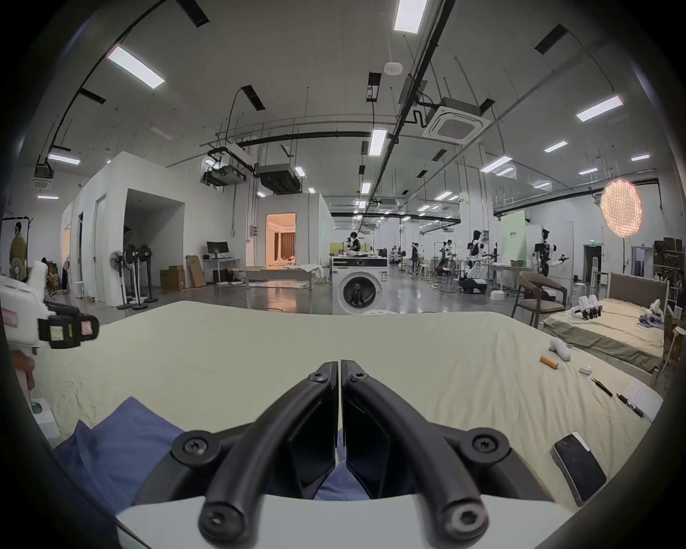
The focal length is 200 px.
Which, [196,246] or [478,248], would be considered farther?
[196,246]

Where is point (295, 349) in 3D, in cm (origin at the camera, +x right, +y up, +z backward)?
(-15.2, -23.9, -61.0)

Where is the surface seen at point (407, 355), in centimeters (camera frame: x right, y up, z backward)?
(19.7, -24.8, -57.1)

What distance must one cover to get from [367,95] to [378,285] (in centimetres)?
541.8

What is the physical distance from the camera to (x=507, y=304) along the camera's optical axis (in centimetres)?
313.6

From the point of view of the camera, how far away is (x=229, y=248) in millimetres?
6229

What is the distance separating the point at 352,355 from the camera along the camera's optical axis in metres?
0.59

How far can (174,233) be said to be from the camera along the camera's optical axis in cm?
425.0

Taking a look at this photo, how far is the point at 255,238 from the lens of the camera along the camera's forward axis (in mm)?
6918

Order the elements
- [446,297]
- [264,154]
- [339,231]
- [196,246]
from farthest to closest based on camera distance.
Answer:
[339,231] > [264,154] > [196,246] > [446,297]

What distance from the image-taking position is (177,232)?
167.48 inches

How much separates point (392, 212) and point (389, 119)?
12.876ft

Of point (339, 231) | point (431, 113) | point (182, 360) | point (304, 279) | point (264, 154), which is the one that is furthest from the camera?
point (339, 231)

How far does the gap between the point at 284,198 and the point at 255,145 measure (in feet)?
7.31

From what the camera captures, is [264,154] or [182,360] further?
[264,154]

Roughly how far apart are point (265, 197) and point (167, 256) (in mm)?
4016

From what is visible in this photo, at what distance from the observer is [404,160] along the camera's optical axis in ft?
25.45

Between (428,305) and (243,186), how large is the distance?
6.73 m

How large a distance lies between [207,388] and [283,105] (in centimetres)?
676.5

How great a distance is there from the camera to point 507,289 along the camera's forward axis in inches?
184.65

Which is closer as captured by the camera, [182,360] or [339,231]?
[182,360]

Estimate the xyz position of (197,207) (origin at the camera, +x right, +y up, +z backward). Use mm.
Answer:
(-4247, 1958, -4700)

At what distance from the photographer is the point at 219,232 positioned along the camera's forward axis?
5.87 m
